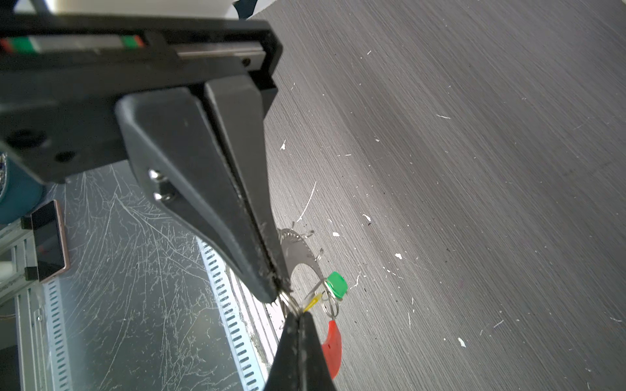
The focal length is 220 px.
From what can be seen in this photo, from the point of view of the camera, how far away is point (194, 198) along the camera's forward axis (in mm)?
73

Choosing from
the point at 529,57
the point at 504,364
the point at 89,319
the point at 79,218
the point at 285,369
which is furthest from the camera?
the point at 79,218

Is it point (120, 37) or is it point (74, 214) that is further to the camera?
point (74, 214)

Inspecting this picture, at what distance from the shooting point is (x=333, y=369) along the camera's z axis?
0.204 feet

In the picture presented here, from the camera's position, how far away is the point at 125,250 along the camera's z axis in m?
0.459

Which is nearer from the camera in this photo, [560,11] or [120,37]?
[120,37]

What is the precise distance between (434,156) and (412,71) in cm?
16.2

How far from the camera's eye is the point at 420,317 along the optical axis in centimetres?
33.4

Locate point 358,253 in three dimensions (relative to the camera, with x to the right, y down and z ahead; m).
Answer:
(0.100, 0.089, 0.370)

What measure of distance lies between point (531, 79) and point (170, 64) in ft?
1.778

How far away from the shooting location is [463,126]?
37.4 centimetres

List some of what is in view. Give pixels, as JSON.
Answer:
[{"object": "keyring", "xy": [300, 252]}]

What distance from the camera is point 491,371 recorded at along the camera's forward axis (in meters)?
0.305

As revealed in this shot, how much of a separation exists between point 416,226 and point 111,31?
0.395 metres

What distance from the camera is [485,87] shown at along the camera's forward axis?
0.379m

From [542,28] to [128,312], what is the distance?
2.941 feet

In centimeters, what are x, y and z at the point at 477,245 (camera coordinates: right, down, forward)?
(27.6, 6.8, 33.7)

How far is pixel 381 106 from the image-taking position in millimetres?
411
